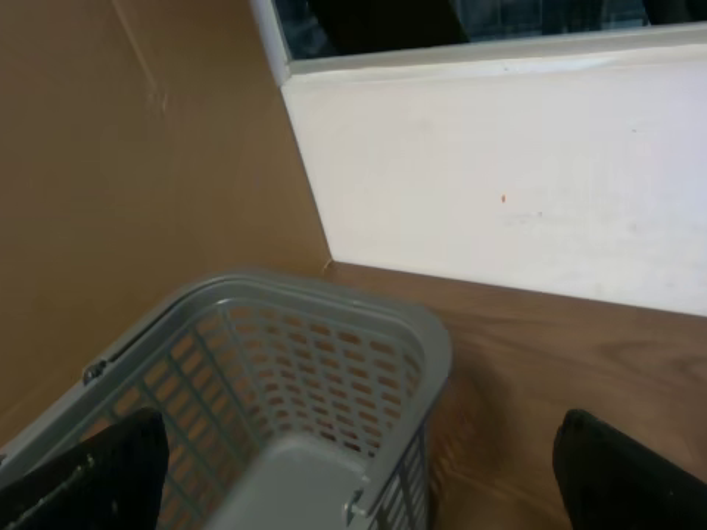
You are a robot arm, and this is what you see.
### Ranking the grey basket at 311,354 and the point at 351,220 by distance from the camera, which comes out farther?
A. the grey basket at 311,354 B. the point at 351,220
B

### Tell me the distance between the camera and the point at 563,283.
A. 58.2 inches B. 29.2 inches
B

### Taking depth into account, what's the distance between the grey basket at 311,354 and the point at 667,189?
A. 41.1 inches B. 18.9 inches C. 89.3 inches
B

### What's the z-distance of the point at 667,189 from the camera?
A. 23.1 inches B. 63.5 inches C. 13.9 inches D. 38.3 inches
A

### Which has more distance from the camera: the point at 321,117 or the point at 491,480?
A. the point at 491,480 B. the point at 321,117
B

